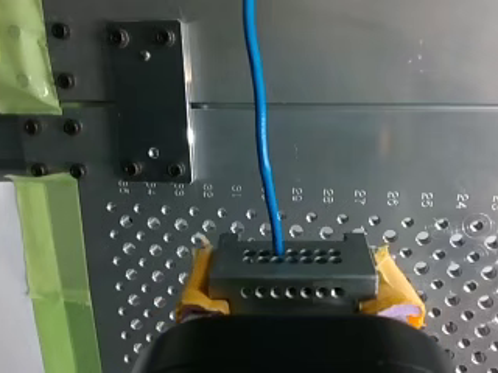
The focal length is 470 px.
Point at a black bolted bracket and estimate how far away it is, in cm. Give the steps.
Position in the image: (145, 44)
Edge pixels: (143, 23), (155, 181)
Apparent size = sqrt((155 - 143)**2 + (181 - 23)**2) = 158 px
Physical size ~ 9.8 cm
Distance = focal length * physical size / apparent size = 470 * 9.8 / 158 = 29.2 cm
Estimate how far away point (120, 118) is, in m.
0.304
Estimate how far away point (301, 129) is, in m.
0.288
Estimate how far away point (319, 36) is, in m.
0.271
